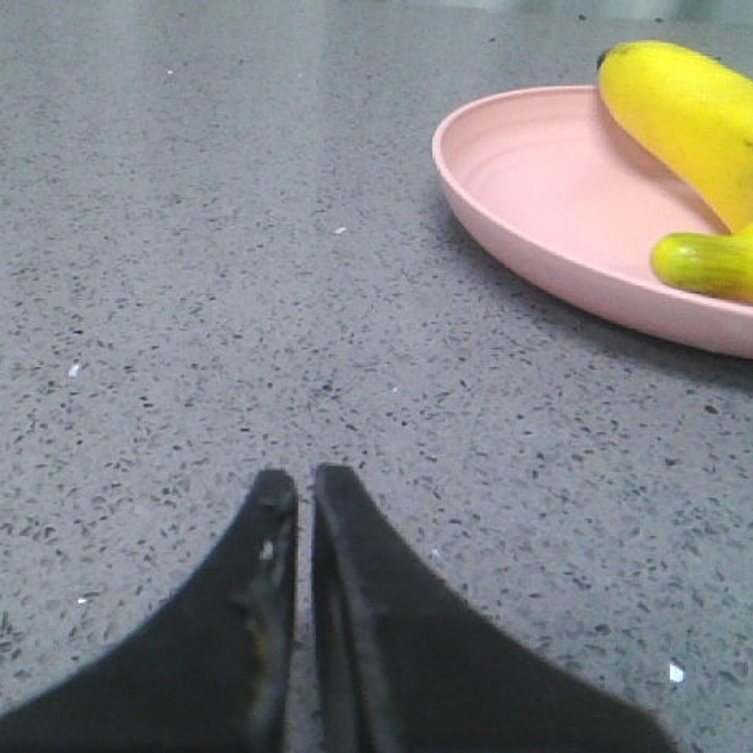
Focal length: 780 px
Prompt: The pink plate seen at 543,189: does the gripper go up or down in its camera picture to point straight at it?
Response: up

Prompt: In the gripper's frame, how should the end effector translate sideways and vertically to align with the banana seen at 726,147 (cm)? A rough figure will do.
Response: right by 15 cm, then up by 4 cm

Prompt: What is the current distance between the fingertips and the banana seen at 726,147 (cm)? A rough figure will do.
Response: about 25 cm

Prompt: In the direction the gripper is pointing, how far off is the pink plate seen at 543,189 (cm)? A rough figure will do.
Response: about 23 cm

